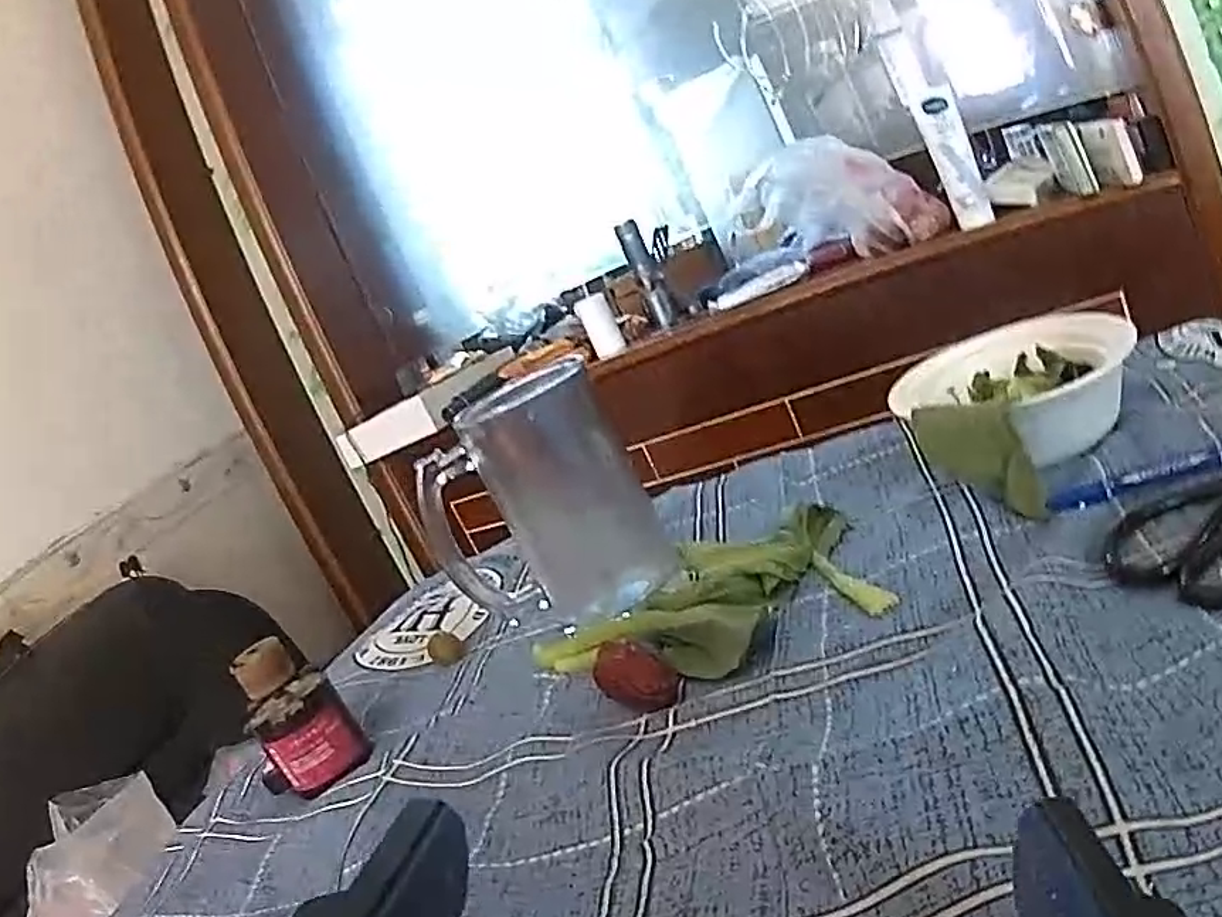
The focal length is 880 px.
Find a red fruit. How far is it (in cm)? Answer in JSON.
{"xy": [631, 671], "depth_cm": 39.1}
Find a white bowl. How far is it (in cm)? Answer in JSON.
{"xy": [1065, 421], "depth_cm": 42.2}
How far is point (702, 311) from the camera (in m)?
1.061
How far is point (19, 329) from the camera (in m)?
1.127
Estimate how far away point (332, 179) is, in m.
1.246
